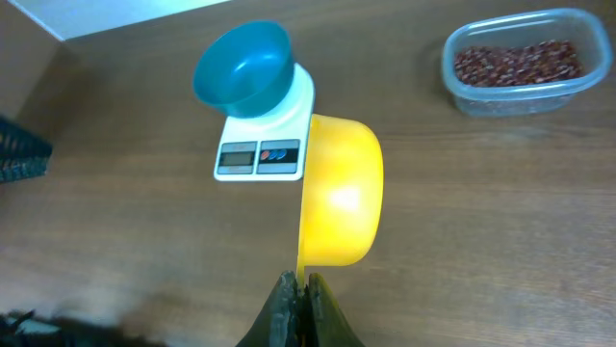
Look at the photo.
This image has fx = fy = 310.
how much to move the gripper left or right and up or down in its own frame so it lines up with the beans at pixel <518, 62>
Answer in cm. right: 26.6, up: 3.6
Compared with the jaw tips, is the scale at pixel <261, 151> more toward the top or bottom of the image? Top
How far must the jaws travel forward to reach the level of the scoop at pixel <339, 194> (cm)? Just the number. 1.8
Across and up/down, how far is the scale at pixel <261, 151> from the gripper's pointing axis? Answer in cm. left: 7.2, down: 10.4
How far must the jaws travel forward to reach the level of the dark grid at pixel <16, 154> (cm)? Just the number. 18.5
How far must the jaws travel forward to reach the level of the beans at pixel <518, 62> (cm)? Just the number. 34.3
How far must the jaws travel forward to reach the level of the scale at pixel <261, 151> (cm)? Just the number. 39.1
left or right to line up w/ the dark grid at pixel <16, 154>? left
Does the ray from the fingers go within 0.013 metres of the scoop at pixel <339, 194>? No
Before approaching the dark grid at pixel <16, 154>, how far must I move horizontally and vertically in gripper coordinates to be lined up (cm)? left: 26.0, down: 2.9
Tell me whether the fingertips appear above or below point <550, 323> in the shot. Above
